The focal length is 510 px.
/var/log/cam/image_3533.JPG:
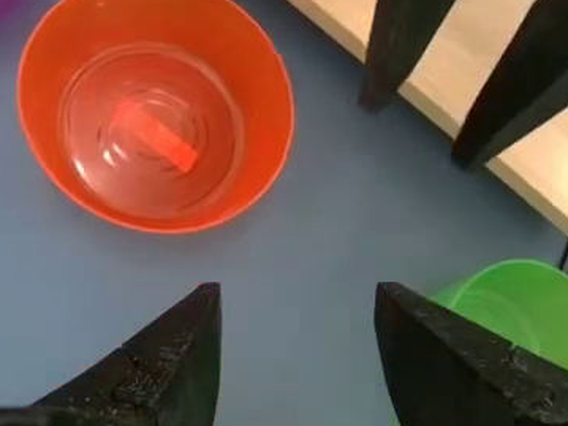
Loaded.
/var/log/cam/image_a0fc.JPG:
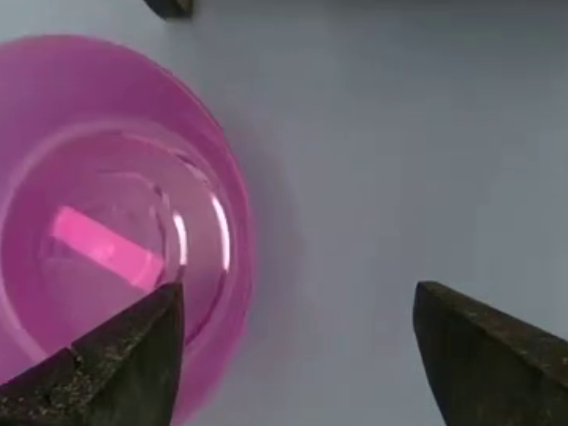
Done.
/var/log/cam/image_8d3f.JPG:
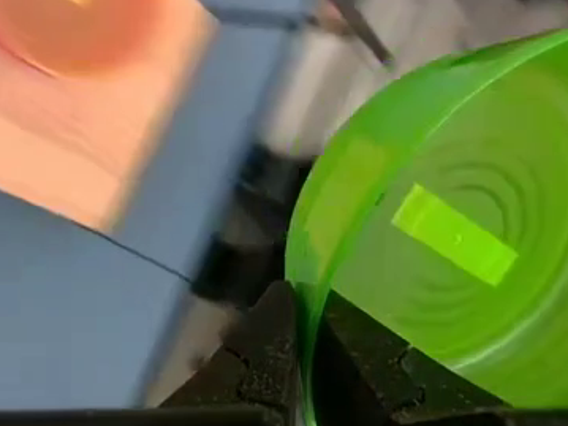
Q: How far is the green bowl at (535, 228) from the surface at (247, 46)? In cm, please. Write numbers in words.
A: Forty-six centimetres.
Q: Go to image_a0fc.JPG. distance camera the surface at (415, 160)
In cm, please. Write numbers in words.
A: Eighteen centimetres.
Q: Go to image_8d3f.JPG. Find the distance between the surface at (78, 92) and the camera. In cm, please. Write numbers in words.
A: Thirty-five centimetres.
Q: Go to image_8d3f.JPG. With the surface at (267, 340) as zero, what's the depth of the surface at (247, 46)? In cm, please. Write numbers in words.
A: Forty-eight centimetres.
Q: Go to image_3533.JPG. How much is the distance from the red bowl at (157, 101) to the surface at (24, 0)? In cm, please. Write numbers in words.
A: Nine centimetres.
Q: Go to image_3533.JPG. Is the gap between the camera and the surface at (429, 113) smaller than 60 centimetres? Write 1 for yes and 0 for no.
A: 1
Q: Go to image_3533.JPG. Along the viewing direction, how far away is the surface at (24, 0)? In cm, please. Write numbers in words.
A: Twenty-five centimetres.
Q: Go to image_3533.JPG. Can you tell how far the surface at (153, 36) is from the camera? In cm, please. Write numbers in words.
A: Twenty-five centimetres.
